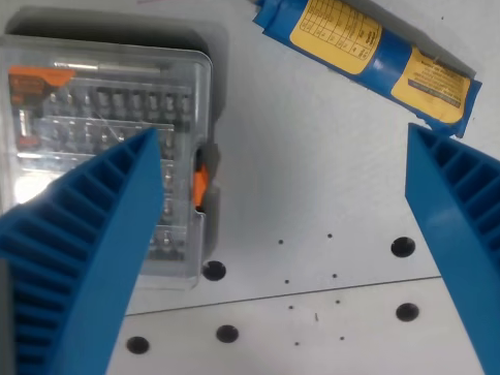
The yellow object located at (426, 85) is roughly 3.1 centimetres across.
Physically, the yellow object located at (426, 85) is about 4.4 centimetres in length.
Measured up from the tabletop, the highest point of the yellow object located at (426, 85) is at 2.8 centimetres.
